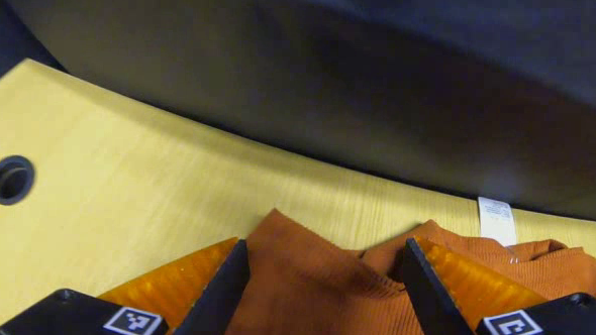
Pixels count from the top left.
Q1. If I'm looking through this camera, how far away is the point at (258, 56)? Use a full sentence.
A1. The distance between the lens and the point at (258, 56) is 14.5cm.

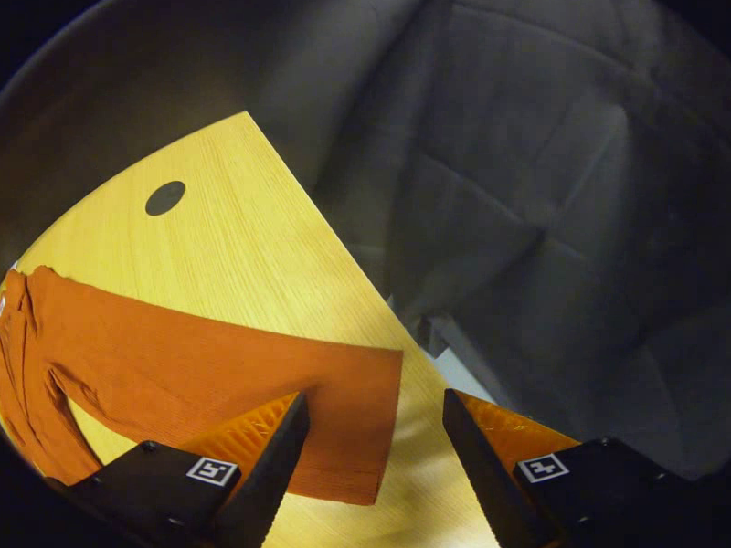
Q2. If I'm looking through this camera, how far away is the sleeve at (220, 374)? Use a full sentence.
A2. The distance between the lens and the sleeve at (220, 374) is 16.2cm.

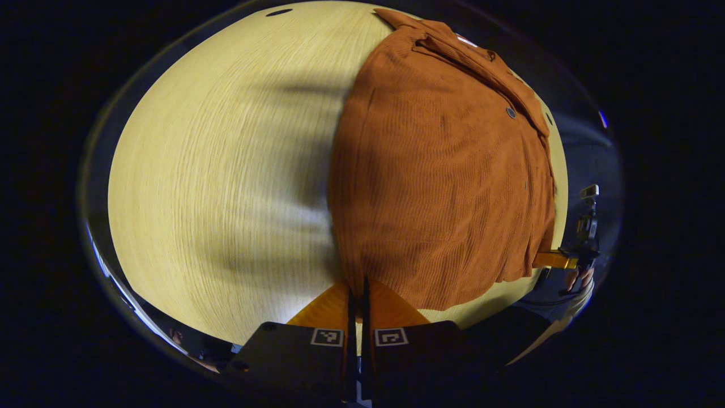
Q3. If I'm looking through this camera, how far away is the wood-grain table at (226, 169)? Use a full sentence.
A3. The distance between the lens and the wood-grain table at (226, 169) is 9.8cm.

